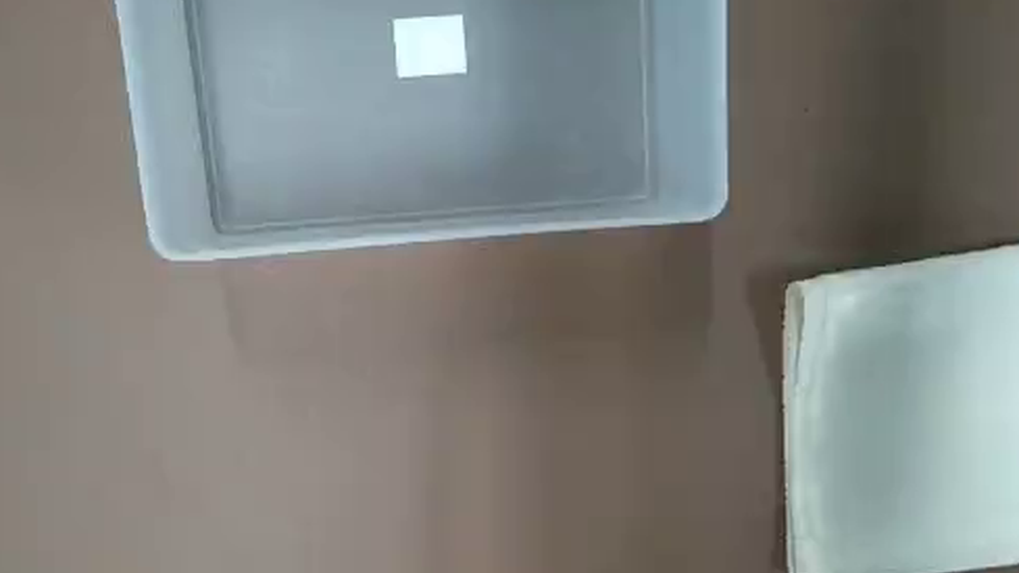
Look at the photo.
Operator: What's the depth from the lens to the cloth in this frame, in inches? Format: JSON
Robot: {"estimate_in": 23}
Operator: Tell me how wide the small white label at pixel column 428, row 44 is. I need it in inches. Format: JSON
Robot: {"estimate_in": 2}
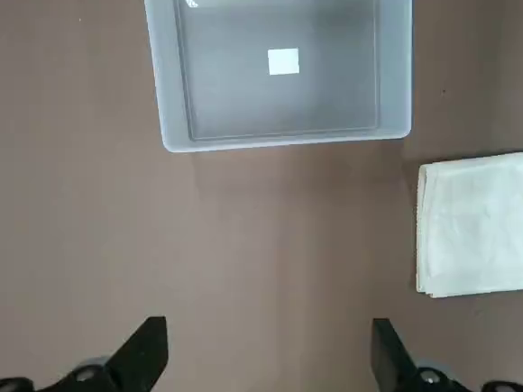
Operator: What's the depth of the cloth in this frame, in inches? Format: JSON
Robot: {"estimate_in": 23}
